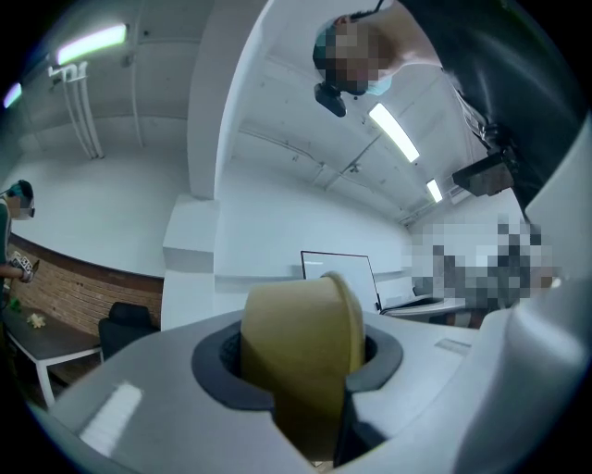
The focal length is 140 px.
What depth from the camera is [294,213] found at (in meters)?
1.852

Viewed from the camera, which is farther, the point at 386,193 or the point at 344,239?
the point at 386,193

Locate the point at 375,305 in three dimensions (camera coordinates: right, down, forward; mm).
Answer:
(1051, 914, 1550)

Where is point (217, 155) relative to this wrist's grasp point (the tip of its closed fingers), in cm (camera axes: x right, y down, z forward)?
(-55.1, -62.9, 73.4)

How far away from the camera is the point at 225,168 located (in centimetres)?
164.9

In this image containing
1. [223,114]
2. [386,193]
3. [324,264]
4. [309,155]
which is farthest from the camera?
[386,193]

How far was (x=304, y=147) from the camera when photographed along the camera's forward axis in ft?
6.298

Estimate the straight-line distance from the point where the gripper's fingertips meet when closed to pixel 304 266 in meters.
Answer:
1.270

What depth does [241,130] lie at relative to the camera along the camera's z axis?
1482mm

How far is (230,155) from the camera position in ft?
5.510

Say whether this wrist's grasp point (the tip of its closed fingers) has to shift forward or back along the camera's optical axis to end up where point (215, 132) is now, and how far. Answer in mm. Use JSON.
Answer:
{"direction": "forward", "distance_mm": 570}

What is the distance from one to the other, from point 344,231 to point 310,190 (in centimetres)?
90.1

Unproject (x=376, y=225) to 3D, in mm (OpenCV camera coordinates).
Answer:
(1913, -235, 2942)

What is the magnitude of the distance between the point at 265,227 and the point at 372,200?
2.613 meters

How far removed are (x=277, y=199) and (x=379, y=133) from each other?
1.870 m

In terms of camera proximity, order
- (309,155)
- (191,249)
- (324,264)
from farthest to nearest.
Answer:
1. (309,155)
2. (324,264)
3. (191,249)

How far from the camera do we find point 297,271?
4.777 ft

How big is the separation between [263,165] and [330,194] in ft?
4.338

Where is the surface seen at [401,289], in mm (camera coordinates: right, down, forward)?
(2390, 1192, 2531)

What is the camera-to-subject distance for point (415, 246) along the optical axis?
3.767 meters

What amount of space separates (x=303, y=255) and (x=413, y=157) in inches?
86.49

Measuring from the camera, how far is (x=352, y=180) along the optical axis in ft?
7.452

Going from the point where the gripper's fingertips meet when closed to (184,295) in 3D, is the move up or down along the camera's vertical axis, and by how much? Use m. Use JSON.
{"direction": "down", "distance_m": 0.409}

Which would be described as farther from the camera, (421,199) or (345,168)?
(421,199)

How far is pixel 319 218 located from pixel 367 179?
4.751 feet

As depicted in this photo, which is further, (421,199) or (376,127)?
(421,199)

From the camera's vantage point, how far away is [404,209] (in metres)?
3.266
